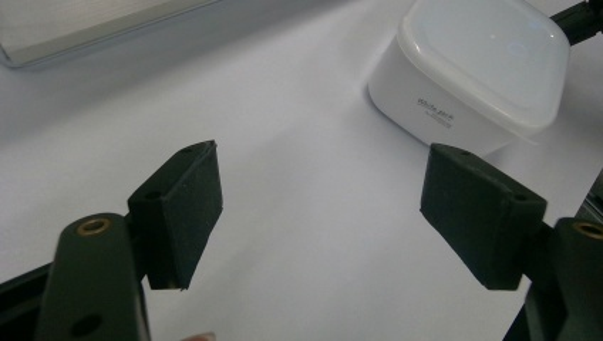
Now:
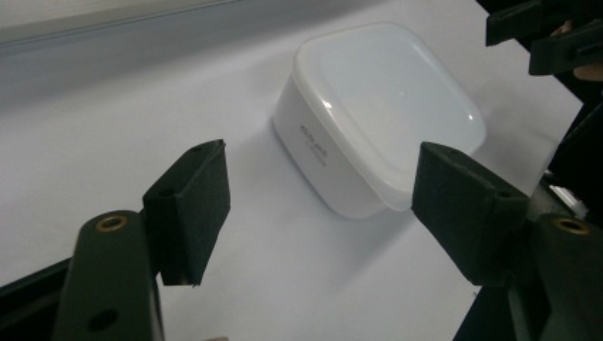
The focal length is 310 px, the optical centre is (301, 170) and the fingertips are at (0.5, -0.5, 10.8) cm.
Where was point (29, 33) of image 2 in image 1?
[94, 35]
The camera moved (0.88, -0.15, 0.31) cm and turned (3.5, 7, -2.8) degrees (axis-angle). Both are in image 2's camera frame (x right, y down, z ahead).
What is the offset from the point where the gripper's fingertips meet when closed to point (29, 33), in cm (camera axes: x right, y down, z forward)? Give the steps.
Same point in image 1: (94, 35)
Lens distortion: small
Corrected for the turn = (94, 35) rotated by (-3.5, -7, 2.8) degrees = (48, 34)
Shift in x = 48 − 29 = 19 px
Pixels from centre = 48 − 301 = -253 px
Depth = (focal length × move right − pixels from centre × move ahead) / shift = (310 × 0.88 − (-253) × 0.31) / 19 = (272.8 − (-78.43)) / 19 = 351.23 / 19 = 18.5 cm
Right of the camera ≈ -16.4 cm
Down from the camera ≈ -8.3 cm
Offset = (right, down, depth) − fingertips = (-16.4, -8.3, 18.5) − (0.5, -0.5, 10.8) = (-16.9, -7.8, 7.7) cm
If I closed now, would that point be between the fingertips? no
